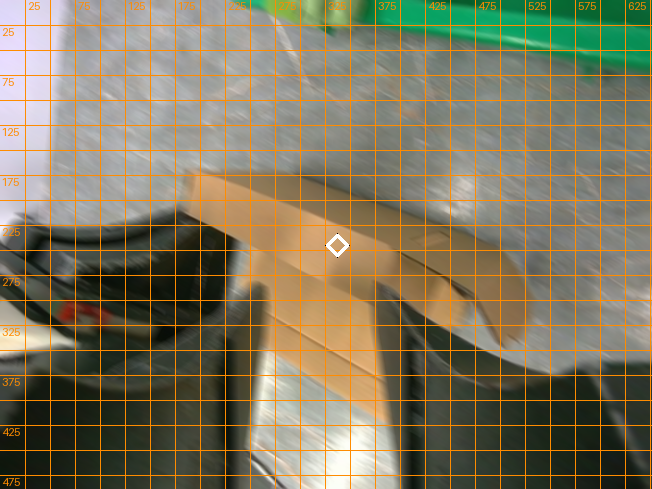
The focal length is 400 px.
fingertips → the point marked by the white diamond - 3 cm.
